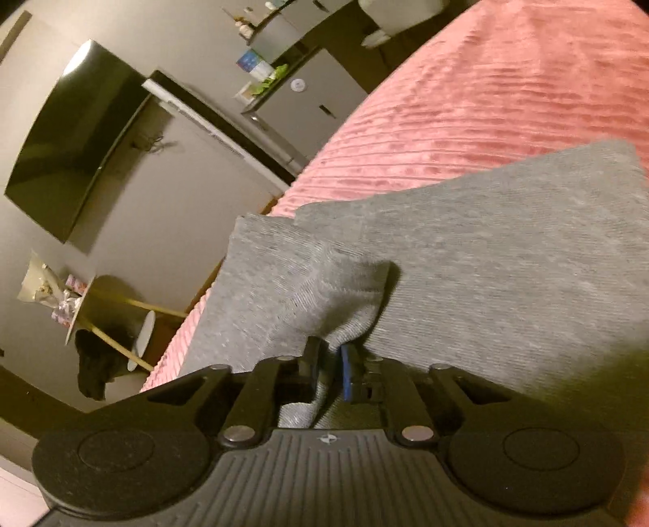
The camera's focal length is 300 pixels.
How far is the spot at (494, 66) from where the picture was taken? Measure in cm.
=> 18.9 cm, roughly.
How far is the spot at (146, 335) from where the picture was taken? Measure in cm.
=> 163.4 cm, roughly.
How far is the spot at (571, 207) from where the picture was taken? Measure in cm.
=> 10.5 cm, roughly.
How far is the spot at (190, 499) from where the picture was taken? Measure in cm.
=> 3.5 cm, roughly.
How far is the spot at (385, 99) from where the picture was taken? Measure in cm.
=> 29.2 cm, roughly.
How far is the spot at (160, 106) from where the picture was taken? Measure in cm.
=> 142.2 cm, roughly.
